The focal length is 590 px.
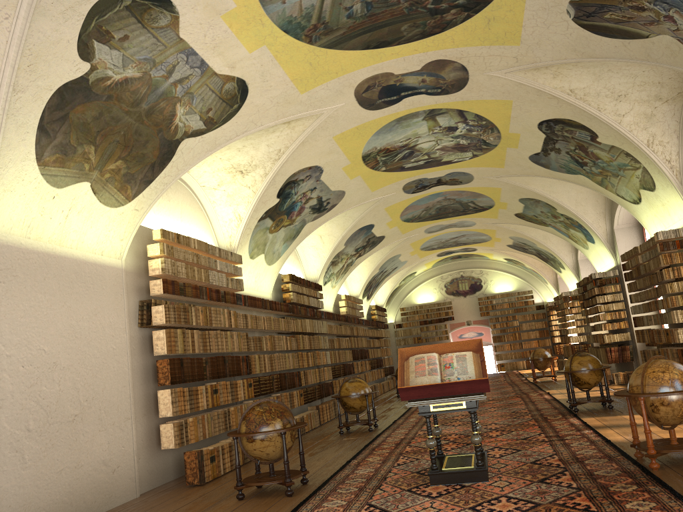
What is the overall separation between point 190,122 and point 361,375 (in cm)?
1873

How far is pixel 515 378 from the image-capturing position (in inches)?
1134

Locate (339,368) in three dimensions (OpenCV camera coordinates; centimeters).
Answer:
(-7, 398, 2340)

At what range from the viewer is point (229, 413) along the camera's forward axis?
12937 mm

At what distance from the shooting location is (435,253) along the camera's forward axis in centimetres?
3452

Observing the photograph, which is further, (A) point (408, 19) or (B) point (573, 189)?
(B) point (573, 189)

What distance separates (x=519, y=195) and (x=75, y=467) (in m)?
17.1

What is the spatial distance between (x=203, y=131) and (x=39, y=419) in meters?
5.65

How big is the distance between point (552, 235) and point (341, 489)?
21.8 m

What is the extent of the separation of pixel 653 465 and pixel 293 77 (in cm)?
859

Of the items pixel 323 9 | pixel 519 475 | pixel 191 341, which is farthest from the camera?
pixel 191 341

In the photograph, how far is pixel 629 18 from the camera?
913 centimetres

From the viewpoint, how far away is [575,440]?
34.2 feet

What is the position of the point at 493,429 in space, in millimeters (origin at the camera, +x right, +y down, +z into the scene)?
(3319, 3526, 12878)

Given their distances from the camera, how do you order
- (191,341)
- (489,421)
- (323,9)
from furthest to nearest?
(489,421) > (191,341) > (323,9)

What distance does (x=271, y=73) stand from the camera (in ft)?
35.0

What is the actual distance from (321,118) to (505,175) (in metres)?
8.40

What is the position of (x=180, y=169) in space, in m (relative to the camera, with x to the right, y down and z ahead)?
(-3.09, -1.88, 11.35)

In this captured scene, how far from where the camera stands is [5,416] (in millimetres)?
7698

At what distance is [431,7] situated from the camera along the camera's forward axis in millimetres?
9792

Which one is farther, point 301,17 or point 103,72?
point 301,17

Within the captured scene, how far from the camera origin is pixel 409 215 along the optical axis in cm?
2394

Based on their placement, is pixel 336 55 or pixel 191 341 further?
pixel 191 341
